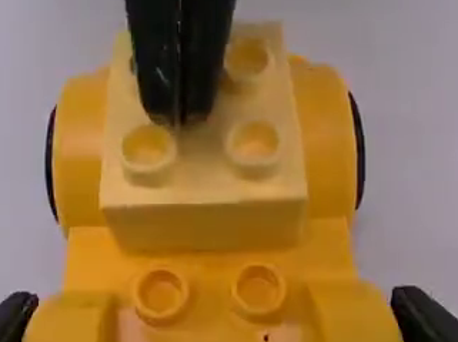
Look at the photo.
Operator: Q: lateral offset of the pale yellow studded block at pixel (204,205) from the end effector's fingertips. Report lengths in centimeters.
Robot: Left: 0.3 centimeters
Operator: From the wrist camera's point of view, how high or low is the pale yellow studded block at pixel (204,205) relative to the gripper's aim?
(A) down: 2.2 centimeters
(B) up: 2.2 centimeters
Robot: B
Operator: Estimate depth: the pale yellow studded block at pixel (204,205).
(A) 13.2 centimeters
(B) 5.8 centimeters
(C) 8.7 centimeters
(D) 3.8 centimeters
Robot: C
